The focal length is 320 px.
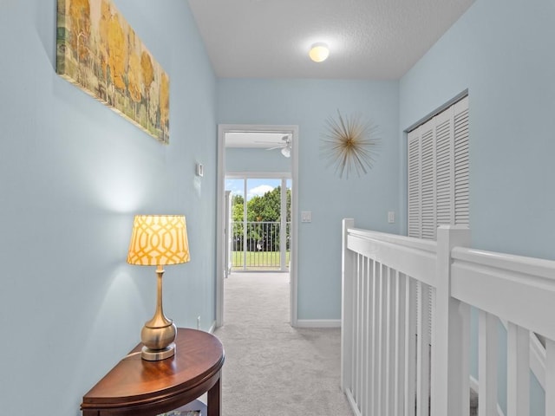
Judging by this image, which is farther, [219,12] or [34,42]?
[219,12]

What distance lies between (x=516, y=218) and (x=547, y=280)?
1.47m

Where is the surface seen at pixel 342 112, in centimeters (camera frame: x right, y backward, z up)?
(69, -344, 103)

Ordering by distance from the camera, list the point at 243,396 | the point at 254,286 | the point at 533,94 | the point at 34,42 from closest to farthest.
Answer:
the point at 34,42
the point at 533,94
the point at 243,396
the point at 254,286

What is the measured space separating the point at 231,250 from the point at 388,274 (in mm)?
5661

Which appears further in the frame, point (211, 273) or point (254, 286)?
point (254, 286)

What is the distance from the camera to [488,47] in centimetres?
200

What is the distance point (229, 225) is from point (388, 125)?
12.0ft

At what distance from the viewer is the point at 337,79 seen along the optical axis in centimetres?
342

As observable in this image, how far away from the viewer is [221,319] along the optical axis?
3355 mm

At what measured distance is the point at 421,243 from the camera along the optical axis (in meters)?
1.05

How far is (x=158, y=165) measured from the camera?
5.36 feet

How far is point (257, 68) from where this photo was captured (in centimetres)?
319

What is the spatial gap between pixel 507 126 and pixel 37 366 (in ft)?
7.56

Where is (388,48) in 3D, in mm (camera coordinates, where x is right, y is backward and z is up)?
(972, -2803, 1388)

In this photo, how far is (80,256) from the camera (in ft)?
3.13

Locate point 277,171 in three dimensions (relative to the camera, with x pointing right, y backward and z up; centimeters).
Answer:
(1, -661, 76)

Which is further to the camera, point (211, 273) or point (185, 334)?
point (211, 273)

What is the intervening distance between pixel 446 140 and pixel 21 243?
277cm

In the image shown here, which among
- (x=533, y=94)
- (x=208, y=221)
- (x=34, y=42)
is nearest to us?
(x=34, y=42)

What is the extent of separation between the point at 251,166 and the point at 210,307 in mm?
3980

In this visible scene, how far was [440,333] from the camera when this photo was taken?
900 mm

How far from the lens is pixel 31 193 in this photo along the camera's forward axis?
29.7 inches
